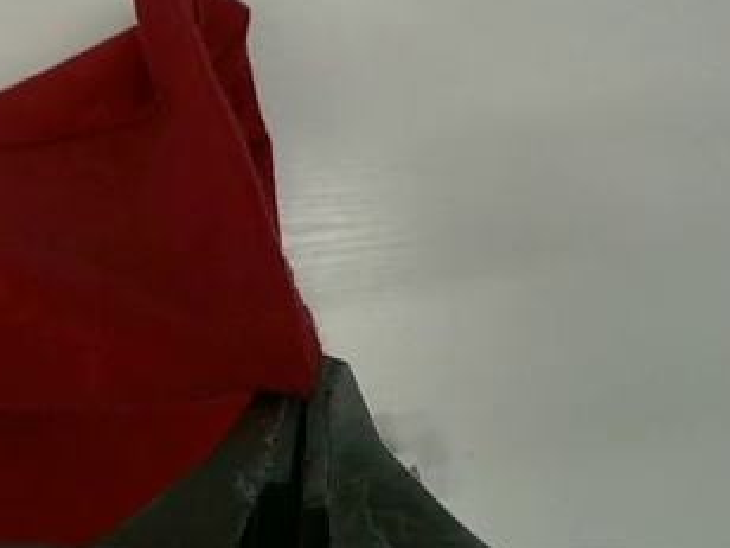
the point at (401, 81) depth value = 0.351m
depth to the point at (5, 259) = 0.280m
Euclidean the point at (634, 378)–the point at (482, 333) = 0.067m
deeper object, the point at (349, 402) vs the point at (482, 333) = the point at (482, 333)
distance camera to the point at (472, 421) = 0.360m
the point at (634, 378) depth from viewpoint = 0.375m
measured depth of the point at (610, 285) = 0.371m
